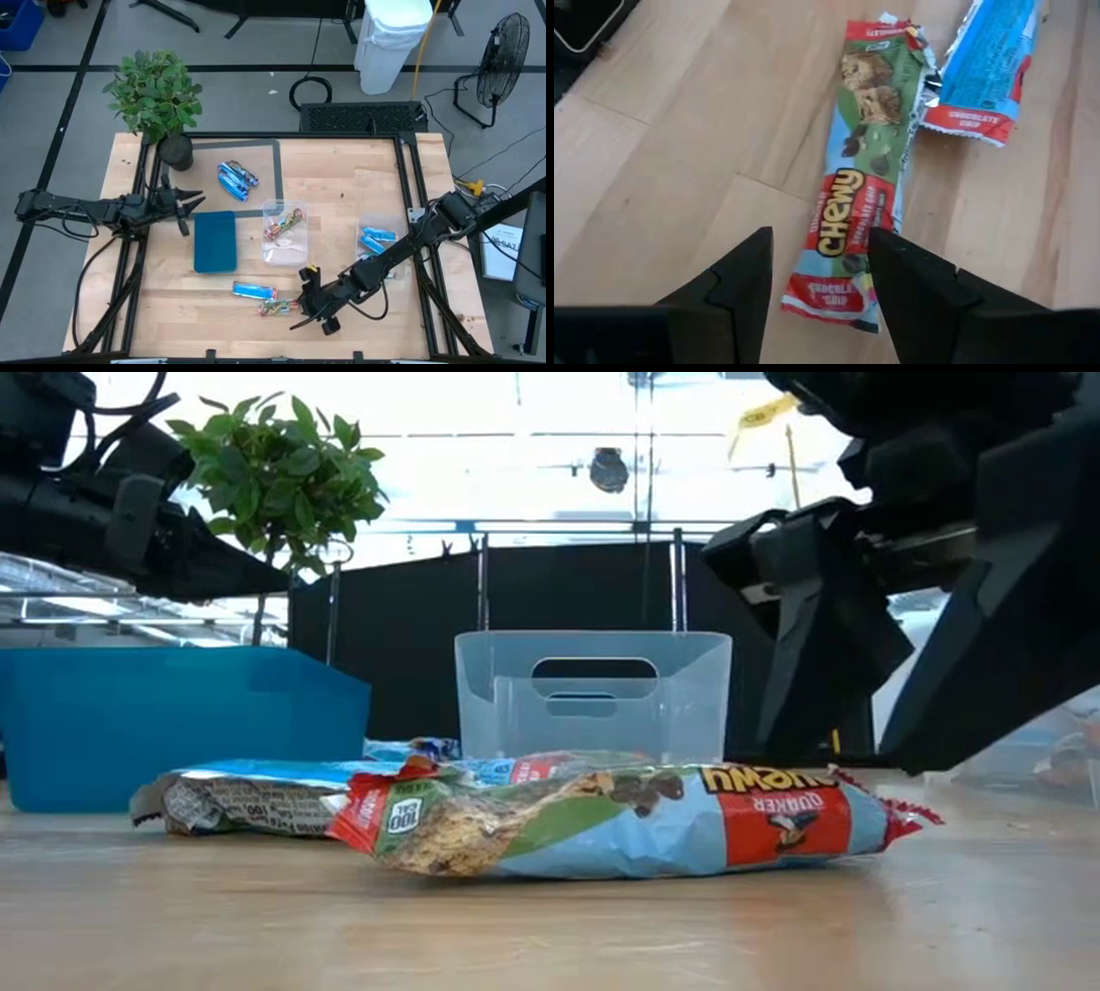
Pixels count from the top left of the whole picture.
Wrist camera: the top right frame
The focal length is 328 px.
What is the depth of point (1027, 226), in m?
0.131
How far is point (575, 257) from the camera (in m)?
0.116
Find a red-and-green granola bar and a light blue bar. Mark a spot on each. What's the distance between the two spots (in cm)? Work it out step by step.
Red-and-green granola bar: pixel (863, 187), depth ≈ 11.6 cm
Light blue bar: pixel (991, 61), depth ≈ 13.4 cm
Gap across the image ≈ 7.7 cm
Depth gap = 13.4 − 11.6 = 1.8 cm
Total distance = √(gap across the image² + depth gap²) = √(7.7² + 1.8²) = 7.9 cm
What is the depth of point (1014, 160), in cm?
14.0
